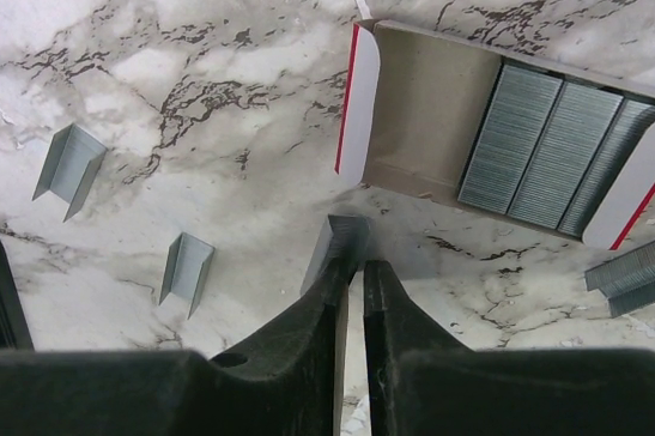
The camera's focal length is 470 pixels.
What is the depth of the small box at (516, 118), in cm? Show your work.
Real span: about 3.9 cm
Endpoints: (492, 217), (532, 58)
Span in the image = sqrt((532 - 492)^2 + (217 - 58)^2) = 164 px
Distance from the camera = focal length * real span / span in the image = 470 * 3.9 / 164 = 11.2 cm
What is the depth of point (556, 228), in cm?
11.6
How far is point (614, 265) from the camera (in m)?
0.128
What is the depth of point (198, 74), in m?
0.125
